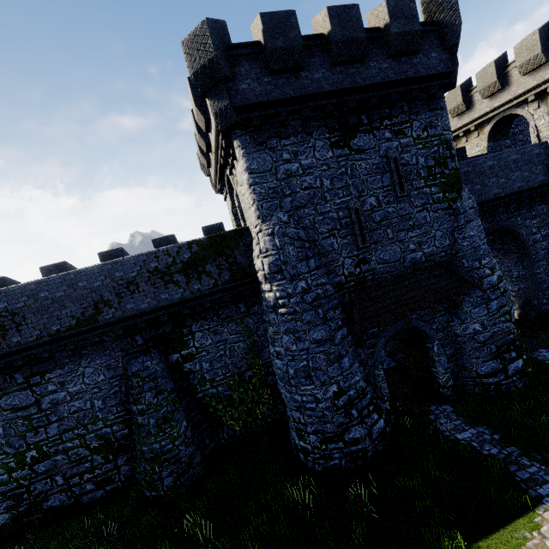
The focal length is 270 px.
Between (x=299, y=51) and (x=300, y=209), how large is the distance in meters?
5.53

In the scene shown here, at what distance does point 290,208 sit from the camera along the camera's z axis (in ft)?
36.1

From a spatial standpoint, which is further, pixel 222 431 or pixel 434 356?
pixel 222 431

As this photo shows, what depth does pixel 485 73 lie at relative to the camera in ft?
61.3

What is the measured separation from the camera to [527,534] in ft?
23.1

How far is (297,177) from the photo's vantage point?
11000mm

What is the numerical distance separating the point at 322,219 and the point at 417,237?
462cm

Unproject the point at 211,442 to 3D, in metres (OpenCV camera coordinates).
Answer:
(-3.11, 8.28, 13.55)

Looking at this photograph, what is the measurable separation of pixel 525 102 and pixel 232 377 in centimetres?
2503

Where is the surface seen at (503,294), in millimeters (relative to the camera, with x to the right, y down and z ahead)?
(10619, 933, 12703)

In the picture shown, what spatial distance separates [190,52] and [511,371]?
18744 millimetres

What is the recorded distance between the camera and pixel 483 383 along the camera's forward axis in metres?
12.6

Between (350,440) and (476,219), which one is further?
(476,219)

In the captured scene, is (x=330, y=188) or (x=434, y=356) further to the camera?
(x=434, y=356)

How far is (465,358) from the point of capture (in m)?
12.9

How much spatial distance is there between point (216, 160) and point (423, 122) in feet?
32.5

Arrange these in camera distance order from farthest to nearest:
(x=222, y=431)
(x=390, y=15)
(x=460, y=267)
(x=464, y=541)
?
(x=222, y=431) → (x=460, y=267) → (x=390, y=15) → (x=464, y=541)

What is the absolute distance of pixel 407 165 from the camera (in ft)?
39.6

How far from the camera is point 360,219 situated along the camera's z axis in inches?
456

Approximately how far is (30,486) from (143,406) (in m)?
6.33

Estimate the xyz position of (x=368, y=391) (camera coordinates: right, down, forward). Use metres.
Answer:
(3.95, 4.93, 11.55)

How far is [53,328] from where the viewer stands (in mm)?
11633

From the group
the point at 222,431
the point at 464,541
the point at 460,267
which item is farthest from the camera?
the point at 222,431
